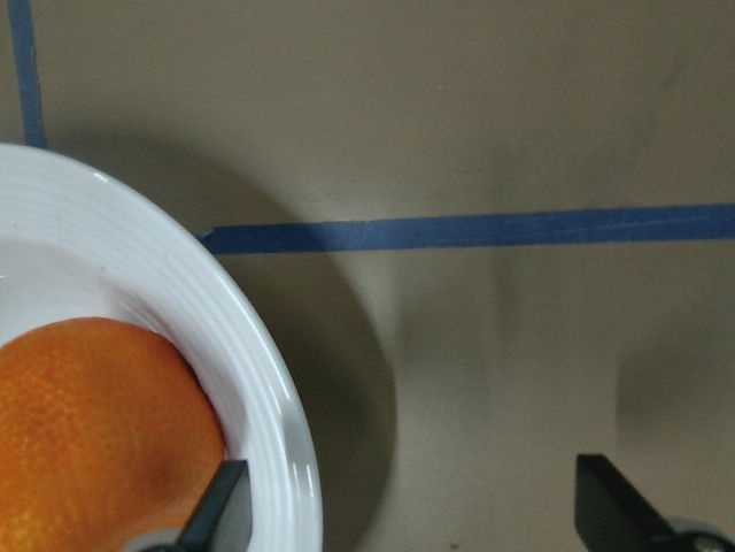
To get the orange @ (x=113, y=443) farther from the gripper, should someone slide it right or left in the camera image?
left
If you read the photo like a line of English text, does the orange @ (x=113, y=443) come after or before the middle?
before
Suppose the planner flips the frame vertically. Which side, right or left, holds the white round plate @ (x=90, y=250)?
left
